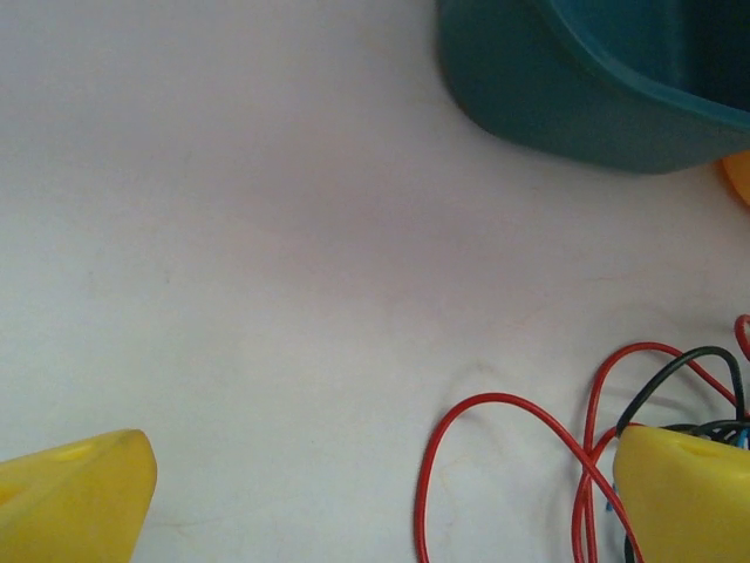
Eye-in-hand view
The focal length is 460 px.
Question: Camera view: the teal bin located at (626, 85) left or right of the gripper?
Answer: Right.

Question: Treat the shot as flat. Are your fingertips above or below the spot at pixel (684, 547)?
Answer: Above.

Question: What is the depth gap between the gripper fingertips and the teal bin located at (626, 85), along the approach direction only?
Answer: Approx. 2.7 inches.

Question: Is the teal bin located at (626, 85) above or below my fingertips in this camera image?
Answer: Above.

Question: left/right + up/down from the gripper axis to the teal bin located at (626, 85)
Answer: Right by 2.7 inches, up by 2.6 inches.

